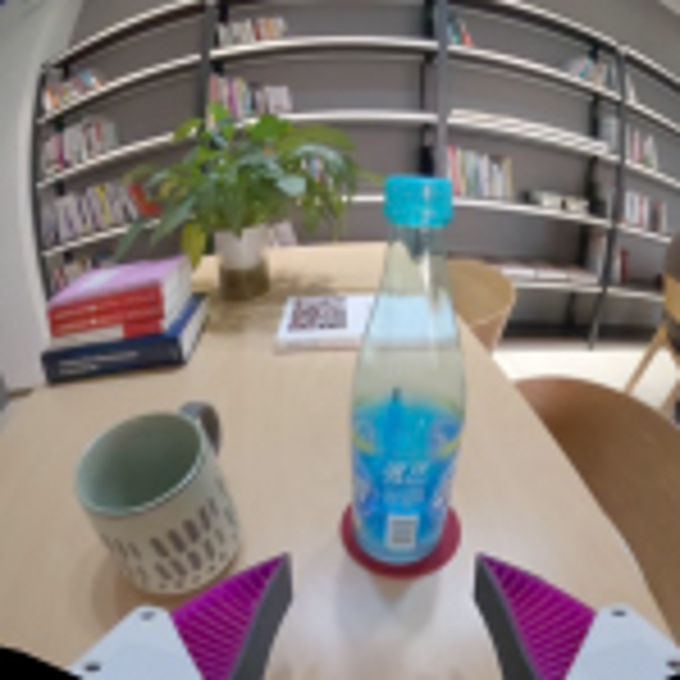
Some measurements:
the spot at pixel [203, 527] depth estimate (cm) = 20.4
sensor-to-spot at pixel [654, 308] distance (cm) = 243.5
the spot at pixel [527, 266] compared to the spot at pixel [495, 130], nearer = spot at pixel [495, 130]
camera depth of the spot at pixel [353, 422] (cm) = 20.7
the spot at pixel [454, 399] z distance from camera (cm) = 18.4
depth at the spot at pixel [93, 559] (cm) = 23.1
